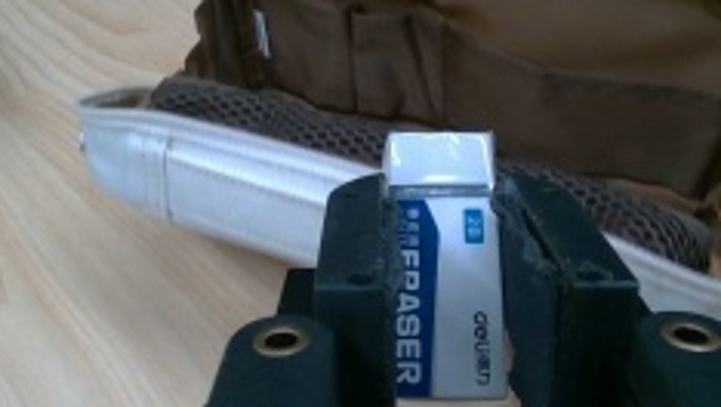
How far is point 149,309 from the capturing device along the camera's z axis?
10.33 inches

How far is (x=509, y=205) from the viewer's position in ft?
0.307

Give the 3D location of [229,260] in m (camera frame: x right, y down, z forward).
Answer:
(-0.052, 0.023, 0.271)

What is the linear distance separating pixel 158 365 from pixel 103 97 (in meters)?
0.099

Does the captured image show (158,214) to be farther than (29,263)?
No

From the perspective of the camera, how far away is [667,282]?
15.5 centimetres

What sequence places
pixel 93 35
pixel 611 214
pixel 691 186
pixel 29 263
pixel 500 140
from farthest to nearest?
pixel 93 35
pixel 29 263
pixel 500 140
pixel 691 186
pixel 611 214

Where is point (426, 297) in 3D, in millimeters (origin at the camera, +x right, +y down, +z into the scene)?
(9, 13, 94)

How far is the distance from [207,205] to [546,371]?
0.142m

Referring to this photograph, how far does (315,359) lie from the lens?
0.067m

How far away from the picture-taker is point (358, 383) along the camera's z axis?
75 mm

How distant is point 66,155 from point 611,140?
0.240 metres

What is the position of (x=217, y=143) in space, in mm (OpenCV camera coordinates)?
(-41, -18, 195)

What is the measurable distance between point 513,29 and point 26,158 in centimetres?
23.0

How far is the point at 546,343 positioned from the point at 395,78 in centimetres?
20.8

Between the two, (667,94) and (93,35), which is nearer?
(667,94)

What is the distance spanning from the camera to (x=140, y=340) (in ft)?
0.835

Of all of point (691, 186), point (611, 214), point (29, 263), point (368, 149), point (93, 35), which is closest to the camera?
point (611, 214)

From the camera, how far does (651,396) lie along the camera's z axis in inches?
2.54

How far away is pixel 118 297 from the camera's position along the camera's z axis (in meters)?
0.267

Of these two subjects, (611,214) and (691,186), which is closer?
(611,214)

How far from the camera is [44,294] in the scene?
0.272m

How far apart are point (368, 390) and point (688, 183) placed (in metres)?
0.200
